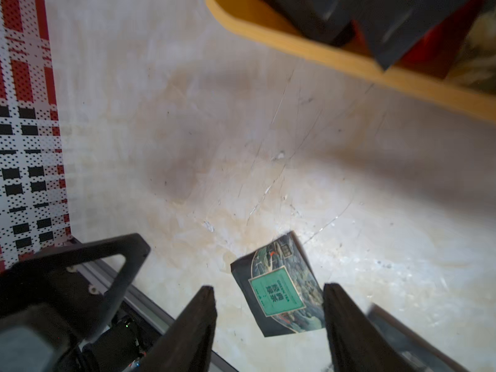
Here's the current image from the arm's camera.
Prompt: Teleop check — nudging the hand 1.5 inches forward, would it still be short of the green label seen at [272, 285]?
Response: yes

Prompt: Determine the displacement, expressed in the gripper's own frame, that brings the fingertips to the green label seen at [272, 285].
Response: right 0.2 inches / down 3.4 inches / forward 3.1 inches

